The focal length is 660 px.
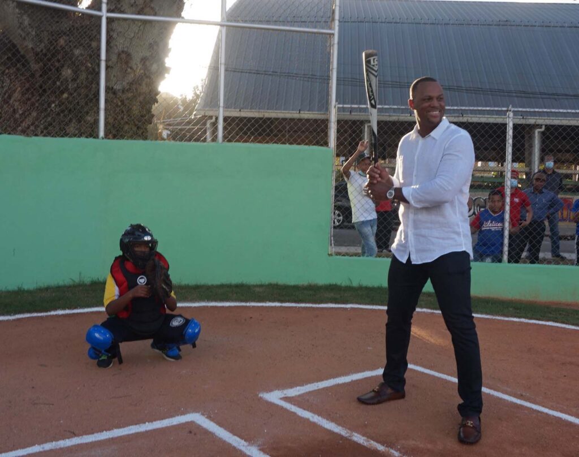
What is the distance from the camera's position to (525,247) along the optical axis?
10.4 metres

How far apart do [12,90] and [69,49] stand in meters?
1.05

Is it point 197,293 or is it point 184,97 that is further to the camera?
point 184,97

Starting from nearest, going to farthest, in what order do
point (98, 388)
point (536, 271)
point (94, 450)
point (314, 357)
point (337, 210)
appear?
point (94, 450) → point (98, 388) → point (314, 357) → point (536, 271) → point (337, 210)

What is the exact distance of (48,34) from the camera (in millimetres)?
9039

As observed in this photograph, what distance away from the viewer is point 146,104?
10117 mm

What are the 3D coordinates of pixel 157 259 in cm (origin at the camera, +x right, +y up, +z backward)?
(-109, -26, -542)

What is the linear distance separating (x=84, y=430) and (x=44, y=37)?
6.71m

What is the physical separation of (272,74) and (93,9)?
29.5 ft

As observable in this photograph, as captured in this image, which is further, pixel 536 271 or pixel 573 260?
pixel 573 260

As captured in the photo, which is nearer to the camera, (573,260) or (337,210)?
(573,260)

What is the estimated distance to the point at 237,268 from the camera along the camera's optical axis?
30.0 ft

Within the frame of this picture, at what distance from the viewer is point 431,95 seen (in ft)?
13.8

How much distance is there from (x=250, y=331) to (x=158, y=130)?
4.46m

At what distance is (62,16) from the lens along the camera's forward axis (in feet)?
29.5

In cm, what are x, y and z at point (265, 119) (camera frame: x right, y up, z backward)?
(-40, 183, -1108)

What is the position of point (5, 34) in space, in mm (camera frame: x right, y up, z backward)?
(-3845, 2634, -8922)

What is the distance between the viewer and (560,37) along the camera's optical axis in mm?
22016

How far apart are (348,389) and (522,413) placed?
3.96 feet

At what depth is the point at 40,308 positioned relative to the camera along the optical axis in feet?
24.3

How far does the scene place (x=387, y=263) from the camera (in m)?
9.20

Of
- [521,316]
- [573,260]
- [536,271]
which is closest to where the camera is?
[521,316]

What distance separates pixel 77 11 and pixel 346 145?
676 cm
